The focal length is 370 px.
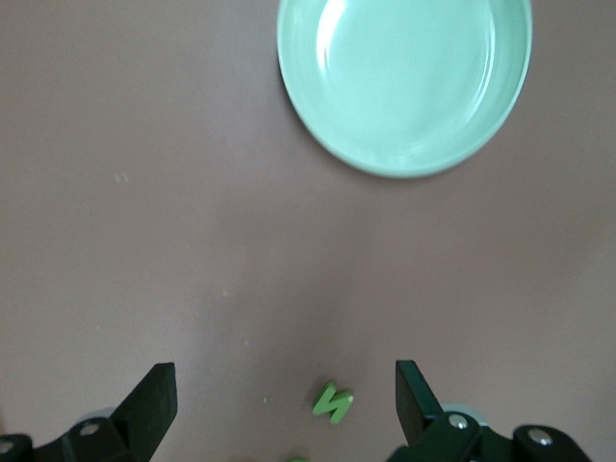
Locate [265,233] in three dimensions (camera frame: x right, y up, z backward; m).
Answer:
(-0.039, -0.001, -0.325)

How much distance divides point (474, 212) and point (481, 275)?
0.06 meters

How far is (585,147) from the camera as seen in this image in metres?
0.34

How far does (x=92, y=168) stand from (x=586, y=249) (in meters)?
0.45

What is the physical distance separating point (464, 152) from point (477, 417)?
27.0cm

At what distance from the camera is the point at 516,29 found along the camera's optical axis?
11.48 inches

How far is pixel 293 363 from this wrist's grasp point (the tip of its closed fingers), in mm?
197

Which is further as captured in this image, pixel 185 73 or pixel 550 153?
pixel 550 153

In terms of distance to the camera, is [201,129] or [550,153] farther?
[550,153]

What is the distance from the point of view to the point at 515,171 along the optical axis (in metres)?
0.33

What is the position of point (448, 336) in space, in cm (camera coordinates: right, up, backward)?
(13.3, -10.1, -35.9)

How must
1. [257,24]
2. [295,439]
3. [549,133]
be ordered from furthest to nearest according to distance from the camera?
[295,439] → [549,133] → [257,24]

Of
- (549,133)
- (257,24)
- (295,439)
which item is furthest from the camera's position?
(295,439)

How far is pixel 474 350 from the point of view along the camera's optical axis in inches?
14.35

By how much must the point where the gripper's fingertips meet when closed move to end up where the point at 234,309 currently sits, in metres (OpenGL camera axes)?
(-0.057, -0.010, -0.172)

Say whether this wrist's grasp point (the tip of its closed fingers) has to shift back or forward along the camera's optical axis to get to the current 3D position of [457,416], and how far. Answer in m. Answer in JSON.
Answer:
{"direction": "back", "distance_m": 0.059}

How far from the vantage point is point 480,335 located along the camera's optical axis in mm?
362

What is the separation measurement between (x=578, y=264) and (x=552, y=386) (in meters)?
0.13

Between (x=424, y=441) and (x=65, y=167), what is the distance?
0.33 metres

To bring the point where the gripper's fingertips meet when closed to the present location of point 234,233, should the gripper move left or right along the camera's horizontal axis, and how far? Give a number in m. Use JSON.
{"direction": "left", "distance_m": 0.055}

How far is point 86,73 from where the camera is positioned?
0.949ft

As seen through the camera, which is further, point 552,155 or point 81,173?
point 552,155

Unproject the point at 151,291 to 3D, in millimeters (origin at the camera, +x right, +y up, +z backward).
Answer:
(-139, -51, -326)

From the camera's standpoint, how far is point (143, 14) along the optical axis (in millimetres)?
285

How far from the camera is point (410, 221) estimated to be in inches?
13.16

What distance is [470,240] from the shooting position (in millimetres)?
342

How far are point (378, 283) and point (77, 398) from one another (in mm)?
296
